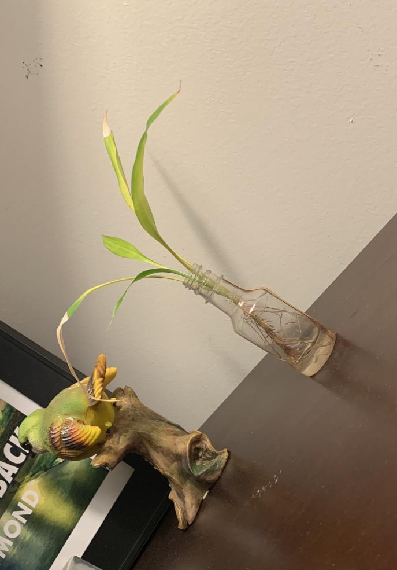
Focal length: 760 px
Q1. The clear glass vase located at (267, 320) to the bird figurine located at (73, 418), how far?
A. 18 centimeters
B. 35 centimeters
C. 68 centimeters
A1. A

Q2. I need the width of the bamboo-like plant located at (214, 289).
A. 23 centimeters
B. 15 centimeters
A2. B

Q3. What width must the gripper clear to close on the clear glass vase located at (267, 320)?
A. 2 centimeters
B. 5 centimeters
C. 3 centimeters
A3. B

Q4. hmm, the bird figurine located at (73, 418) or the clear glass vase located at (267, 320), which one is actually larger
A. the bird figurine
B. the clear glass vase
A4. B

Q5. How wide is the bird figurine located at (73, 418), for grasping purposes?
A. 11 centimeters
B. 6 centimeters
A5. B

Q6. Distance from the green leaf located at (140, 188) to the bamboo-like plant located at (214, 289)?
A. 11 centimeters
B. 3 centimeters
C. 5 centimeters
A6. A

